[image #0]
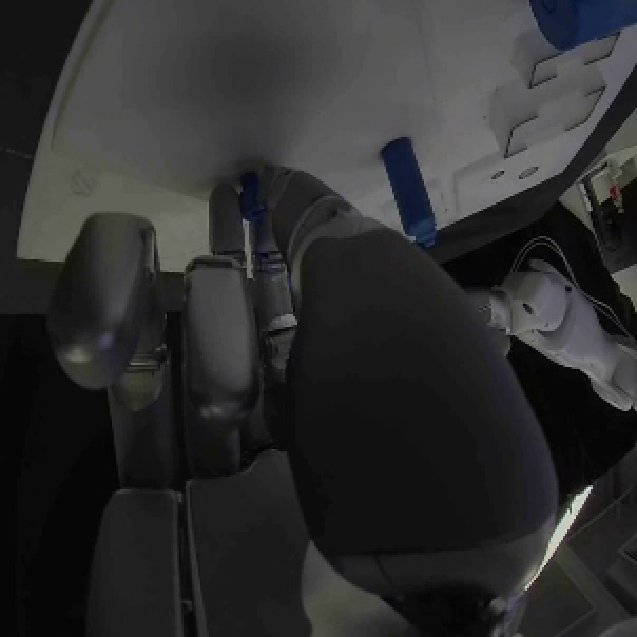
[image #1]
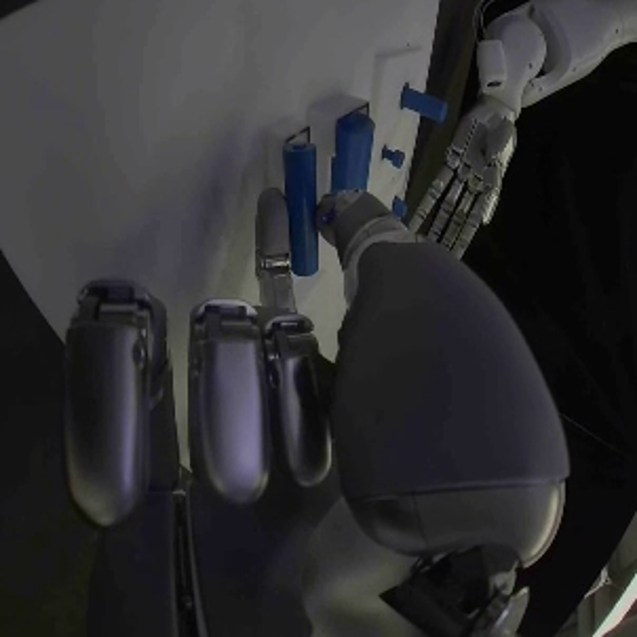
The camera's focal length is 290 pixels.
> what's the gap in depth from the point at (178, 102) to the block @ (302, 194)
4 centimeters
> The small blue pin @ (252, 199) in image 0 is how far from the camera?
12 centimeters
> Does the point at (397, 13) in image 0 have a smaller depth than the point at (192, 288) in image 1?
Yep
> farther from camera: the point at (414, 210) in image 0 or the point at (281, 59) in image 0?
The point at (414, 210) in image 0
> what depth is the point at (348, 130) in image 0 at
11 centimeters
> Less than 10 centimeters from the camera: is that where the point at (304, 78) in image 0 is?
Yep
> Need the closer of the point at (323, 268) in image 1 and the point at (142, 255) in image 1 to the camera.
The point at (142, 255) in image 1
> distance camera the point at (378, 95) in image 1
19 centimeters
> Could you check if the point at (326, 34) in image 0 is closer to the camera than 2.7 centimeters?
Nope
